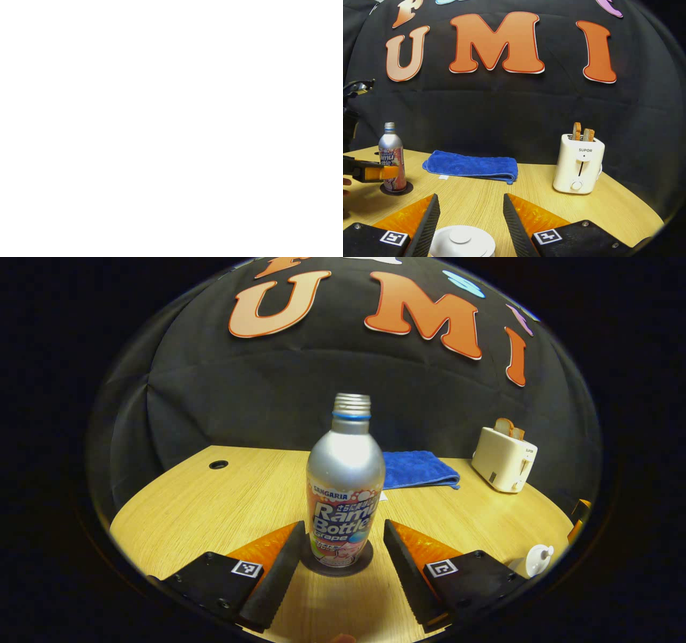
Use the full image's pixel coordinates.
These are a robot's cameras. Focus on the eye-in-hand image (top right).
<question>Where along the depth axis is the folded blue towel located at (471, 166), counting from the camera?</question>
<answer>511 mm, roughly.</answer>
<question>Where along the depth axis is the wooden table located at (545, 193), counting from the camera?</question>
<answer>402 mm, roughly.</answer>
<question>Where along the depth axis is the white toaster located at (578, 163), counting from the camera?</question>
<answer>369 mm, roughly.</answer>
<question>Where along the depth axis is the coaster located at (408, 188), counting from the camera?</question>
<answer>320 mm, roughly.</answer>
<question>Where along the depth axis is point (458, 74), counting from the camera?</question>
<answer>541 mm, roughly.</answer>
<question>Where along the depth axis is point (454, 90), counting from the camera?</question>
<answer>555 mm, roughly.</answer>
